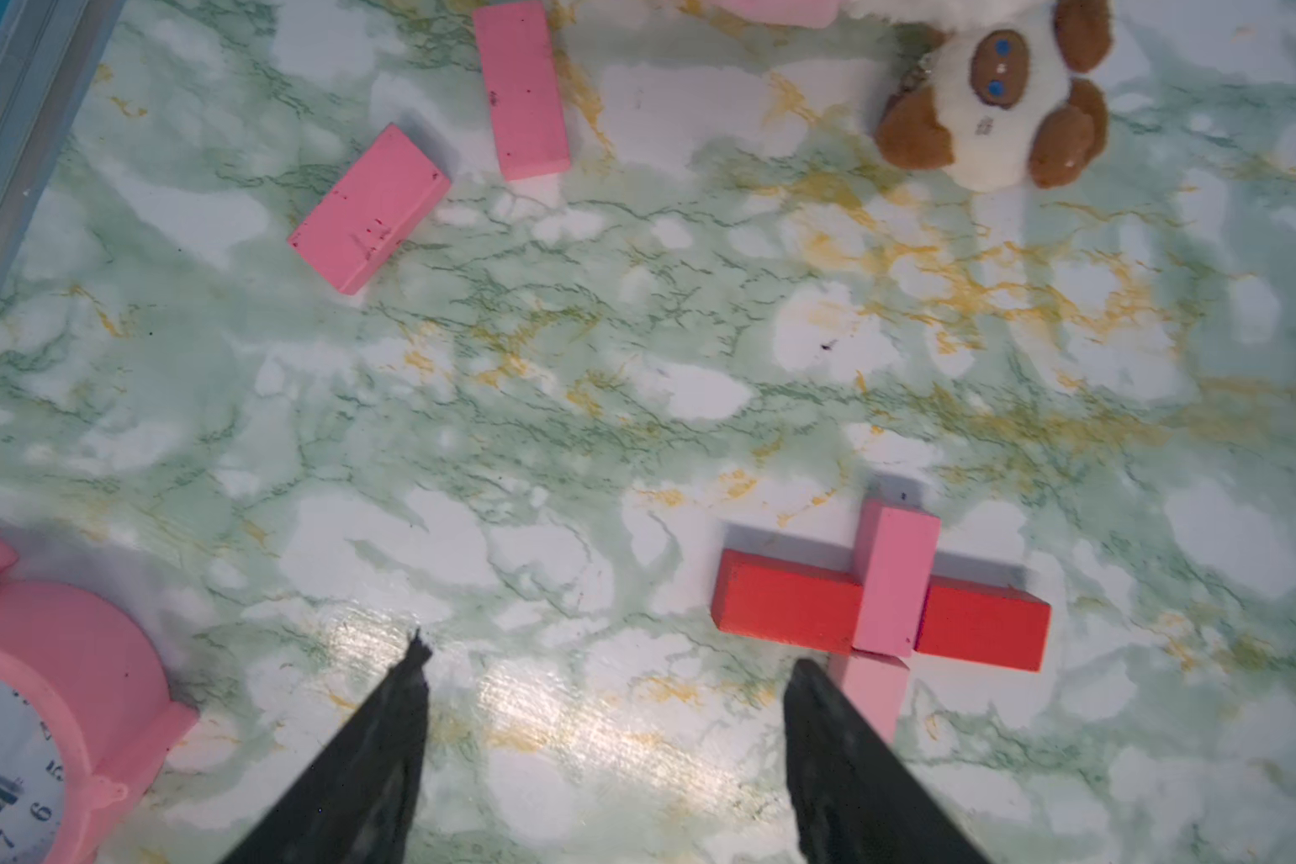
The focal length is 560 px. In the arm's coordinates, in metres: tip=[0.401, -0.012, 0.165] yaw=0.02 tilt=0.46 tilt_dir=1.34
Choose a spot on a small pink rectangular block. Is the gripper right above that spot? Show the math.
Small pink rectangular block: pixel (388, 191)
Going straight down, the gripper lands at: (553, 487)
Offset right in the image ~ -0.065 m
Offset up in the image ~ 0.114 m
Image right, in the arm's axes = (cos(yaw), sin(yaw)) = (cos(0.02), sin(0.02)) = (1.000, 0.020)
Image up, in the arm's axes = (-sin(yaw), cos(yaw)) = (-0.020, 1.000)
Move = offset right * image right + offset up * image up = -0.065 * (1.000, 0.020) + 0.114 * (-0.020, 1.000) = (-0.067, 0.113) m
Target = tip + move = (0.401, -0.012) + (-0.067, 0.113) = (0.334, 0.101) m
Distance to move = sqrt((-0.067)**2 + 0.113**2) = 0.131 m
Lined up (within 0.02 m)? 0.131 >= 0.02, so no
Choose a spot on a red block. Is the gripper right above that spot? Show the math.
Red block: pixel (982, 622)
Going straight down, the gripper lands at: (553, 487)
Offset right in the image ~ 0.197 m
Offset up in the image ~ -0.063 m
Image right, in the arm's axes = (cos(yaw), sin(yaw)) = (cos(0.02), sin(0.02)) = (1.000, 0.020)
Image up, in the arm's axes = (-sin(yaw), cos(yaw)) = (-0.020, 1.000)
Move = offset right * image right + offset up * image up = 0.197 * (1.000, 0.020) + (-0.063) * (-0.020, 1.000) = (0.198, -0.059) m
Target = tip + move = (0.401, -0.012) + (0.198, -0.059) = (0.599, -0.071) m
Distance to move = sqrt(0.198**2 + (-0.059)**2) = 0.207 m
Lined up (within 0.02 m)? 0.207 >= 0.02, so no
